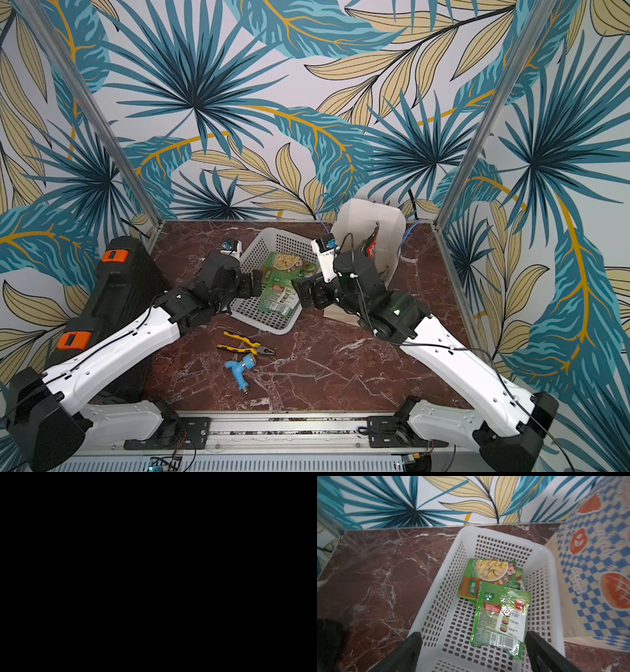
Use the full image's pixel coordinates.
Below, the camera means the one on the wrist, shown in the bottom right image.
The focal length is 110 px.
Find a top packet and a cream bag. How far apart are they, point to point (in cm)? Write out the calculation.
Top packet: pixel (500, 617), depth ≈ 28.3 cm
Cream bag: pixel (596, 561), depth ≈ 19.8 cm
Difference across the image ≈ 19.7 cm
Depth difference = 28.3 − 19.8 = 8.5 cm
Straight-line distance = √(difference across the image² + depth difference²) = √(19.7² + 8.5²) = 21.5 cm
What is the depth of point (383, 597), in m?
0.315
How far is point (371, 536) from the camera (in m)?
0.413
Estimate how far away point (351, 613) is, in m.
0.290
